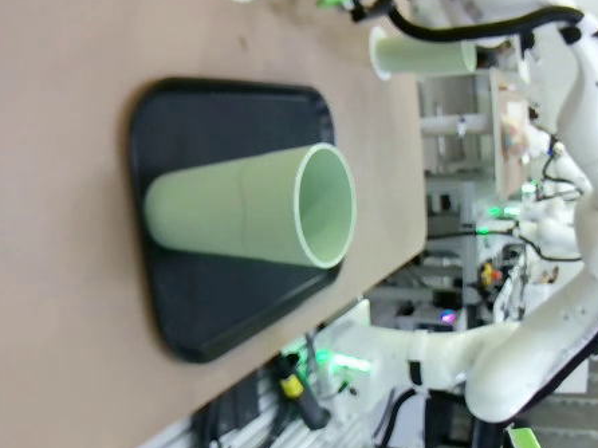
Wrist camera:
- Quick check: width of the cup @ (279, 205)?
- About 7.2 cm
